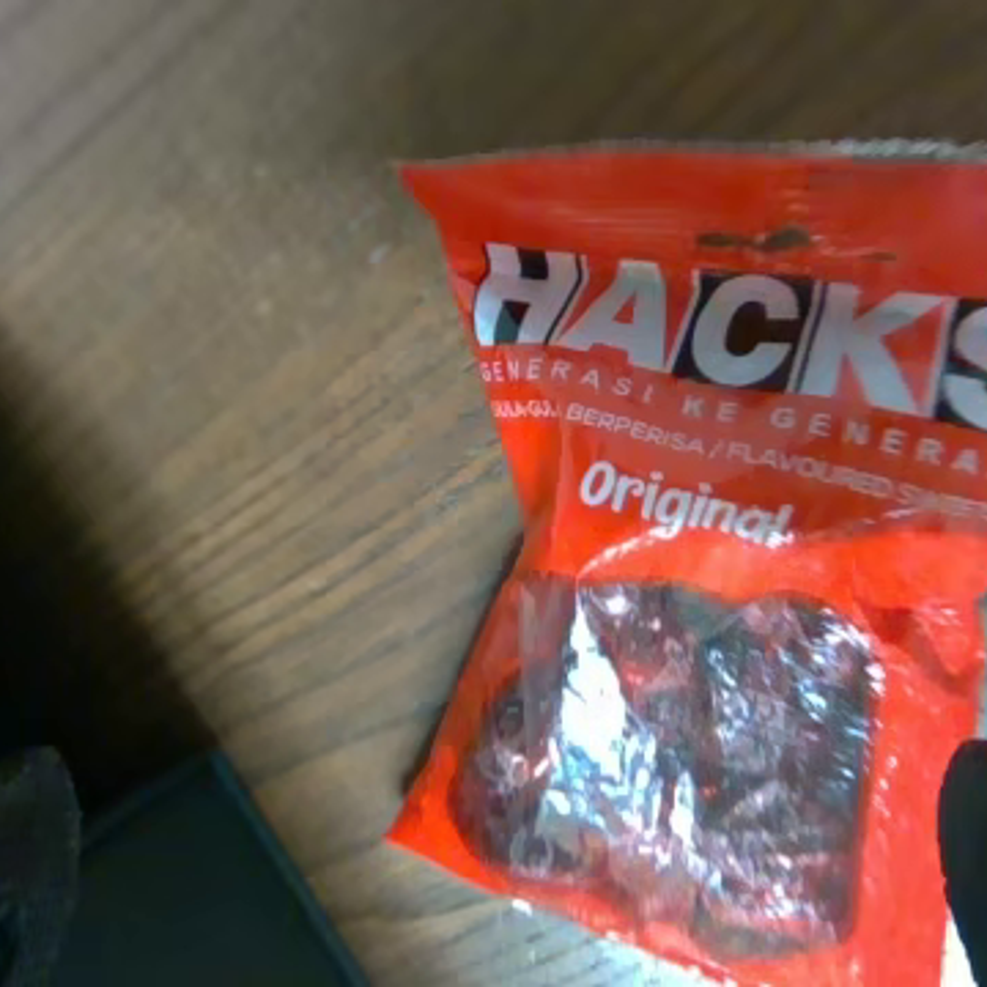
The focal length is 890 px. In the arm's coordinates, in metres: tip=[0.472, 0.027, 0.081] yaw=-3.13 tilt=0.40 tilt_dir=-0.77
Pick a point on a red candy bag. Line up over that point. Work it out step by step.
Red candy bag: pixel (749, 522)
Going straight down, the gripper lands at: (597, 643)
Gap right in the image ≈ 0.024 m
Gap up in the image ≈ 0.024 m
Image right, in the arm's axes = (cos(yaw), sin(yaw)) = (cos(-3.13), sin(-3.13)) = (-1.000, -0.012)
Image up, in the arm's axes = (-sin(yaw), cos(yaw)) = (0.012, -1.000)
Move = gap right × image right + gap up × image up = 0.024 × (-1.000, -0.012) + 0.024 × (0.012, -1.000) = (-0.024, -0.024) m
New position = tip + move = (0.472, 0.027) + (-0.024, -0.024) = (0.448, 0.003) m
Distance to move = √((-0.024)² + (-0.024)²) = 0.034 m
Already lined up (within 0.02 m)? 0.034 ≥ 0.02, so no
